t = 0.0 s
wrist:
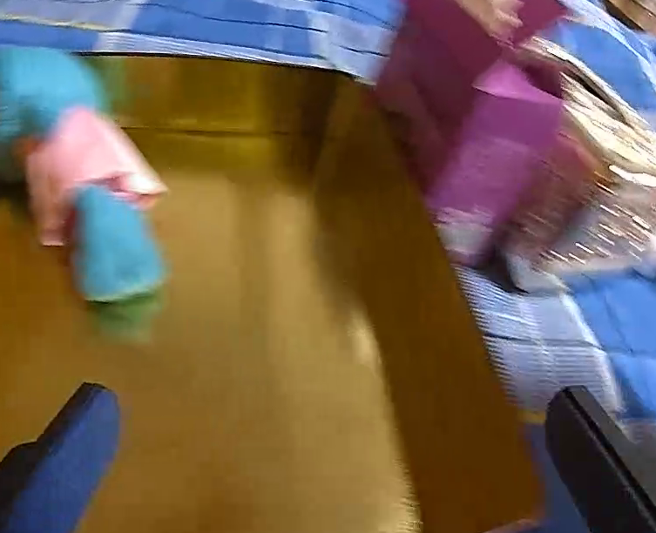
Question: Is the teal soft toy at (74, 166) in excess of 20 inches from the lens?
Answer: No.

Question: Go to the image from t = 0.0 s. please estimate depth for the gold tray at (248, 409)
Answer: 8.7 inches.

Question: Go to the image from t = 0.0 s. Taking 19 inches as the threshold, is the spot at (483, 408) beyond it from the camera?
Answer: No.

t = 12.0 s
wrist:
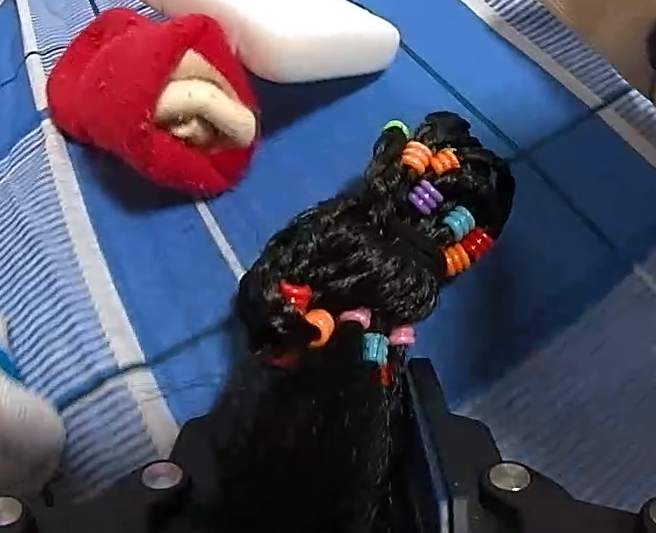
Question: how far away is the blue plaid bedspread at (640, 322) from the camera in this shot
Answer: 5.2 inches.

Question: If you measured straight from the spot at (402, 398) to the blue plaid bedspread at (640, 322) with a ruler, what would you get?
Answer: 3.0 inches.

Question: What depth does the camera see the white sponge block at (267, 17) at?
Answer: 5.8 inches.

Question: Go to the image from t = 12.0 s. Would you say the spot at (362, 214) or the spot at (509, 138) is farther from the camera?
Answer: The spot at (509, 138).

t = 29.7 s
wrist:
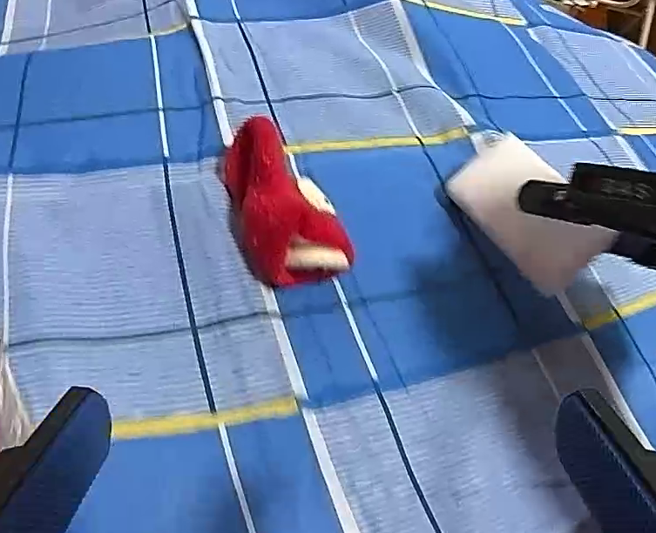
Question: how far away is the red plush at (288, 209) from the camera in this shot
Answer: 10.1 inches.

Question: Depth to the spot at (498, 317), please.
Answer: 11.6 inches.

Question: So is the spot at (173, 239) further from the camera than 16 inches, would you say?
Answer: No.

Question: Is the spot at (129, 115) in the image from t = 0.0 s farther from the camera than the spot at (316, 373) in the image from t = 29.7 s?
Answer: Yes.

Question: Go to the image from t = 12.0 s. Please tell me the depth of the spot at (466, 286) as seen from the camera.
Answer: 5.6 inches.

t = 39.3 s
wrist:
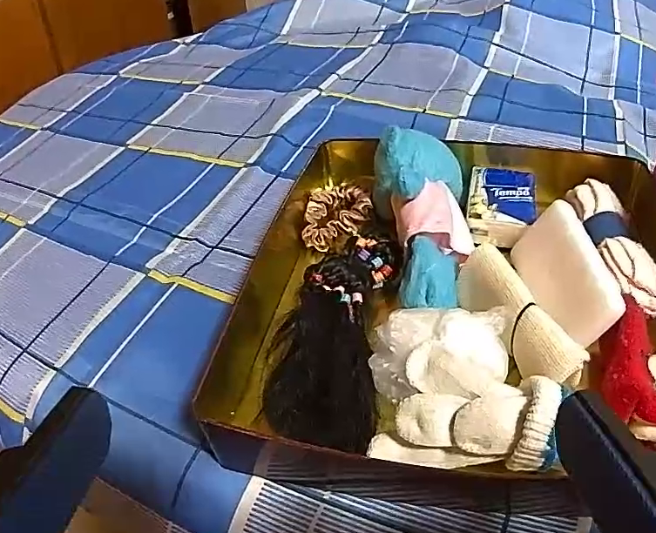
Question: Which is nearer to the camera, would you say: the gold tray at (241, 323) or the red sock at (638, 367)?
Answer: The red sock.

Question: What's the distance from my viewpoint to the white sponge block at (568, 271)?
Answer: 12.4 inches.

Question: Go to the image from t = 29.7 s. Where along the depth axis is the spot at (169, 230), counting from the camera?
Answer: 11.1 inches.

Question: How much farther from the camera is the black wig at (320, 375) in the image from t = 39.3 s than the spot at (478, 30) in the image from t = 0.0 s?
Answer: 2.8 inches.

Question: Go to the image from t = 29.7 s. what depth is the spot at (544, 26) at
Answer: 20.1 inches.

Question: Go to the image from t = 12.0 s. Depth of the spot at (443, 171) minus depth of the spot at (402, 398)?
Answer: 0.9 inches.

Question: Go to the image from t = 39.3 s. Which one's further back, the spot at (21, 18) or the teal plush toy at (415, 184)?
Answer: The spot at (21, 18).

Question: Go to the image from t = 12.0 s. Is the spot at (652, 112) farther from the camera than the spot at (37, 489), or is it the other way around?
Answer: The spot at (652, 112).

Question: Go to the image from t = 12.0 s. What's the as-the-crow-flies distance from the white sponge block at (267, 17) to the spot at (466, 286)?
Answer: 3.8 inches.

